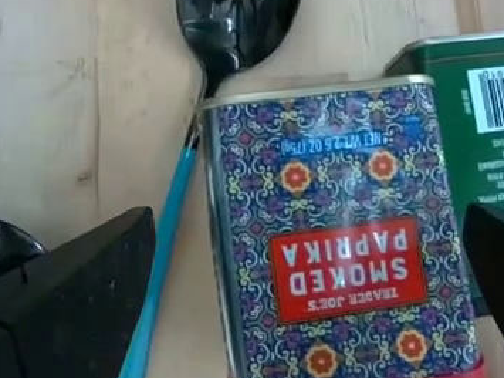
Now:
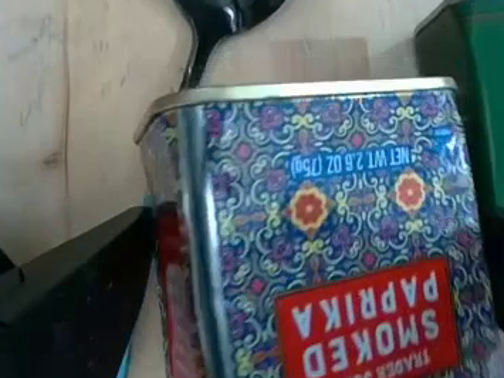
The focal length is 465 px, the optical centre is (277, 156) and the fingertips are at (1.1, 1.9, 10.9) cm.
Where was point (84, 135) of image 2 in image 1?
[111, 157]
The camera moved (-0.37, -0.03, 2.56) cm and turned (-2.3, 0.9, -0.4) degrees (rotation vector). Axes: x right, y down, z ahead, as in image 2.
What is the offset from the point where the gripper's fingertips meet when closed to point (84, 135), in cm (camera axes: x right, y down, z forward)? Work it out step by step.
In image 1: (111, 157)
Lens distortion: small
Without the rotation = (111, 157) rotated by (2.3, -0.9, 0.4) degrees = (103, 137)
Disparity in x = 103 - 84 = 19 px
Pixels from centre = 103 - 277 = -174 px
Depth = (focal length * move right - pixels from centre * move ahead) / disparity = (465 * (-0.37) - (-174) * 2.56) / 19 = (-172.05 - (-445.44)) / 19 = 273.39 / 19 = 14.4 cm
Right of the camera = (x - centre x) * depth / focal length = (84 - 277) * 14.4 / 465 = -6.0 cm
Down from the camera = (y - centre y) * depth / focal length = (135 - 156) * 14.4 / 465 = -0.7 cm
Offset = (right, down, depth) - fingertips = (-6.0, -0.7, 14.4) - (1.1, 1.9, 10.9) = (-7.1, -2.6, 3.5) cm
Would the fingertips close on that exact spot? no
